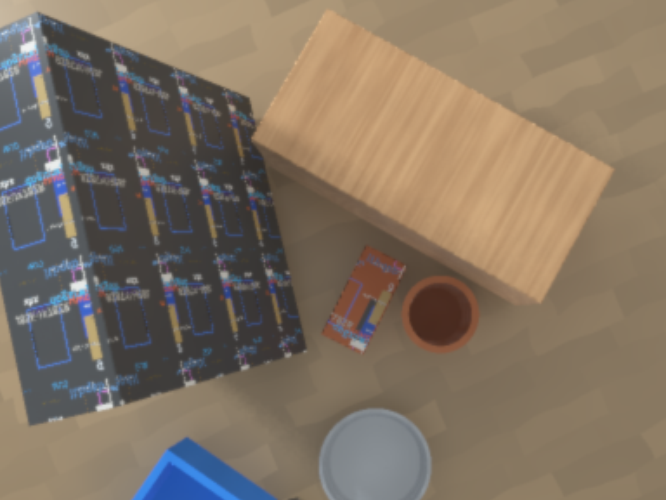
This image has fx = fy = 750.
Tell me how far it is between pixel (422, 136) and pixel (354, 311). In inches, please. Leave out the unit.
4.9
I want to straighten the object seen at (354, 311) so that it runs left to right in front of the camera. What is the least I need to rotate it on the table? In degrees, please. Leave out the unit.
63
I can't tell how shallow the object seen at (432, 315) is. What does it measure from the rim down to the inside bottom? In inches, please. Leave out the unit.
1.7
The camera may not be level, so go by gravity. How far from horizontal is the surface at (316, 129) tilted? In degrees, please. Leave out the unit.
0
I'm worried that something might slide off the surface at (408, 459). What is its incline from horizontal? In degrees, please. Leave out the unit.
0
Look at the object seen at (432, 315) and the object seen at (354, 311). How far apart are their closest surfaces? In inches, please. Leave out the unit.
0.3
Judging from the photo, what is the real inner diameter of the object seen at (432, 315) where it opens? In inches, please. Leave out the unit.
1.5
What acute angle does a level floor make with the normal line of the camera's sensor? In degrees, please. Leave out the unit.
84
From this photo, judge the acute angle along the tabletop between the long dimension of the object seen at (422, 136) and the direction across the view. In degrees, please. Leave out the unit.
30
